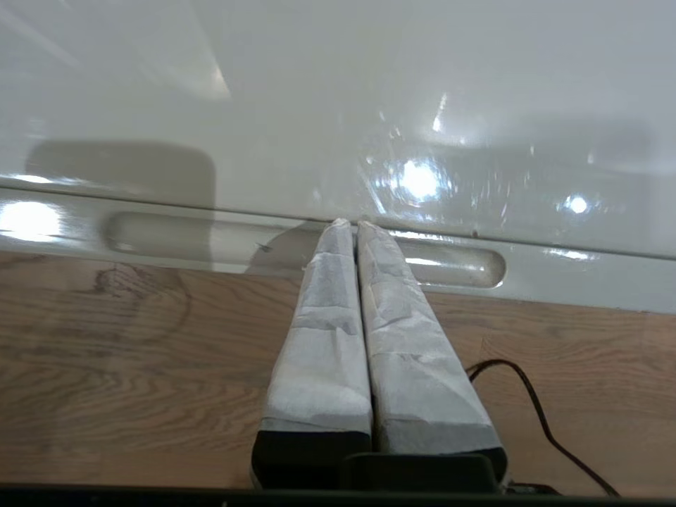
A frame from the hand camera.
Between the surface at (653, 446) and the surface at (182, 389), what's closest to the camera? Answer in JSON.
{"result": "surface at (182, 389)"}
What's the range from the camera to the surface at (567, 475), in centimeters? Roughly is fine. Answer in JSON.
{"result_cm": 85}
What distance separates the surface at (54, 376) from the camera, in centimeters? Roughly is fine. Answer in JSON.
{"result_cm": 71}
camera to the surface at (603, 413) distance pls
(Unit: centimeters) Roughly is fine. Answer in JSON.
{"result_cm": 85}
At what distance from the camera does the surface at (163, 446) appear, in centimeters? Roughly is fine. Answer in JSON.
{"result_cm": 74}
